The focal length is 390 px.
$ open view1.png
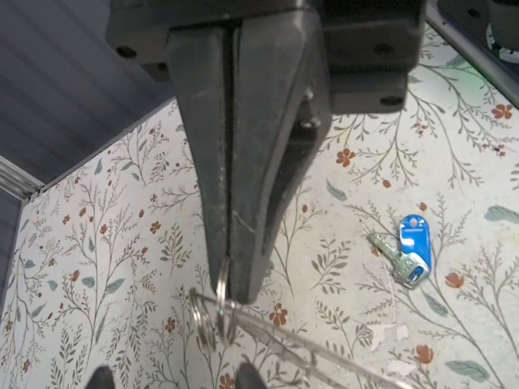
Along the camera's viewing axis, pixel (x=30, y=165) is 74 cm out.
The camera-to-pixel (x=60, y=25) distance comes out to 55 cm.
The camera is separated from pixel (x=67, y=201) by 64 cm.
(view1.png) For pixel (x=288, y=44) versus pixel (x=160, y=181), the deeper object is pixel (x=160, y=181).
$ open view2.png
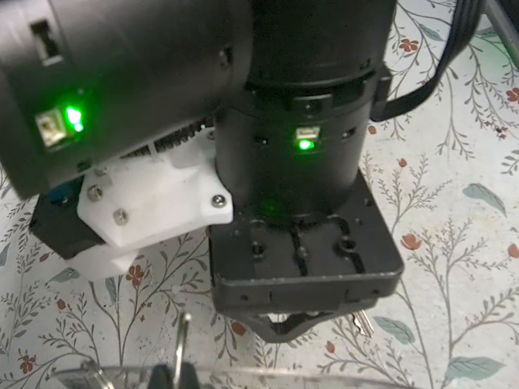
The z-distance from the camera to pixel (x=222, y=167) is 16 cm.
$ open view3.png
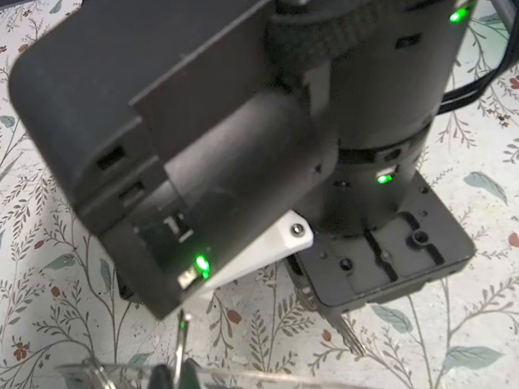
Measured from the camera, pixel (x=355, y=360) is 27 cm away.
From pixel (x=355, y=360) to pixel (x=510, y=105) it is 21 cm.
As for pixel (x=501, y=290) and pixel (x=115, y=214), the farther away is pixel (x=501, y=290).
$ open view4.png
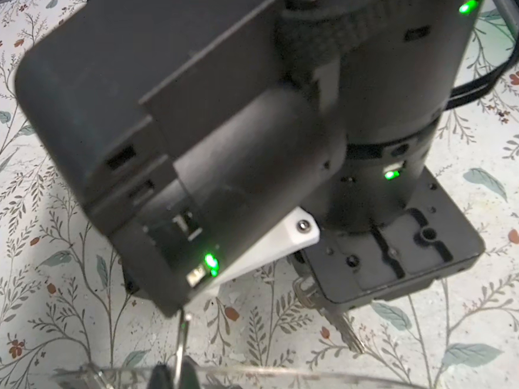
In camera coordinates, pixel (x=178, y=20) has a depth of 7 cm.
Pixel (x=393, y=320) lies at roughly 27 cm from the camera.
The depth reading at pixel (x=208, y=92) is 7 cm.
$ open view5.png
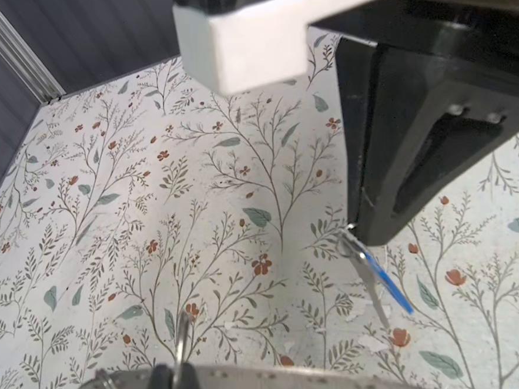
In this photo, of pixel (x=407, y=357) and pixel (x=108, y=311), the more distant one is pixel (x=108, y=311).
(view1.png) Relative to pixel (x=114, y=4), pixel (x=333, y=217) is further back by 28 cm.
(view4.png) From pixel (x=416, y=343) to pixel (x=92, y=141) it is 25 cm.
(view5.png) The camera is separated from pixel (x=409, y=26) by 14 cm.
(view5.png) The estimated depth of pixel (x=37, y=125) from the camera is 66 cm.
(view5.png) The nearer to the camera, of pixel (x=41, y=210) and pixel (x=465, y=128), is pixel (x=465, y=128).
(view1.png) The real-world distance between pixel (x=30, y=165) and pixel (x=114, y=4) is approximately 75 cm.
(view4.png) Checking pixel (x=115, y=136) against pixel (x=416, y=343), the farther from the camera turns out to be pixel (x=416, y=343).
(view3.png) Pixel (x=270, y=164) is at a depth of 9 cm.
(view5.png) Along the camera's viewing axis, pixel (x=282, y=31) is 10 cm out.
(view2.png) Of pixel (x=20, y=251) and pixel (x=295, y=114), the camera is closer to pixel (x=295, y=114).
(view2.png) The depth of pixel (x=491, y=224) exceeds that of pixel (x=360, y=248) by 15 cm.
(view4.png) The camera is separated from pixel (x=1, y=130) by 40 cm.
